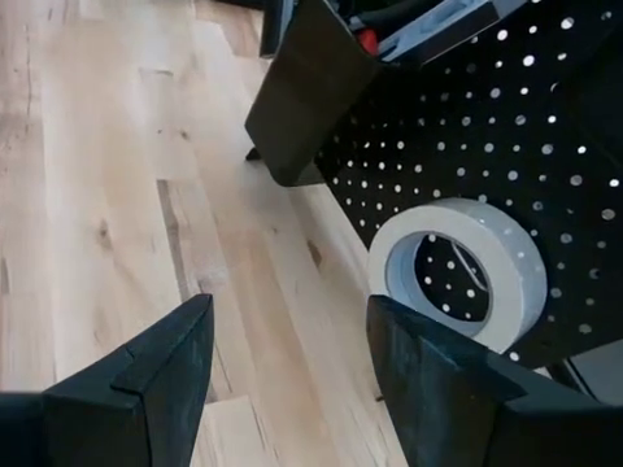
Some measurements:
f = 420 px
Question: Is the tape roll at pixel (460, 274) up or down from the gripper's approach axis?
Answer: Down.

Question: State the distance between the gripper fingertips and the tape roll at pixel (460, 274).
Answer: 24.7cm.

